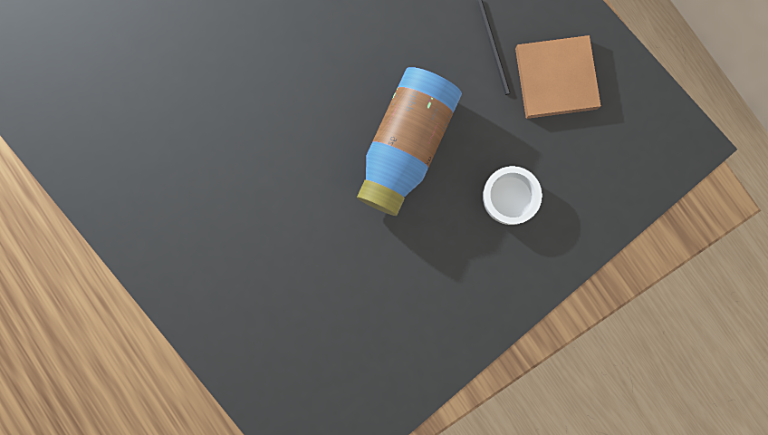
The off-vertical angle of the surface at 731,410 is 90 degrees.
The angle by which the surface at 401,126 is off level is 17 degrees.
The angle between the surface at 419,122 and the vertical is 79 degrees.
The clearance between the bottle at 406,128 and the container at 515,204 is 41 millimetres.
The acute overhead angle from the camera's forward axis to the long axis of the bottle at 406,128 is 23 degrees.
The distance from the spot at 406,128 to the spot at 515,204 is 99 millimetres.
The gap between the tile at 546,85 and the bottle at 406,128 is 47 millimetres.
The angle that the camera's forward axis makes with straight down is 6 degrees.
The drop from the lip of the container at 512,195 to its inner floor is 14 millimetres.
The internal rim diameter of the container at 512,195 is 31 millimetres.
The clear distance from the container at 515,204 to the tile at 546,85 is 39 millimetres.
